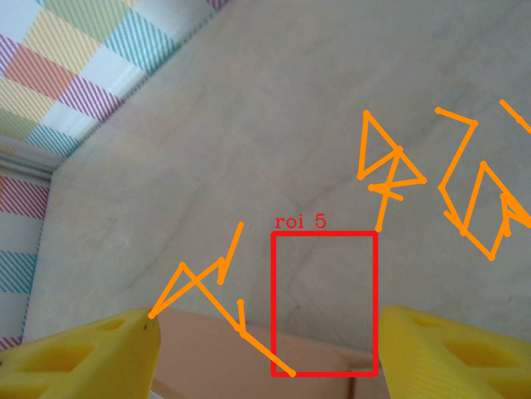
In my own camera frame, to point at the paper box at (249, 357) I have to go down.
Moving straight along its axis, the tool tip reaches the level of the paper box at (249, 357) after 3.5 centimeters.
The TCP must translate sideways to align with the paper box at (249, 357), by 0.7 centimeters left.
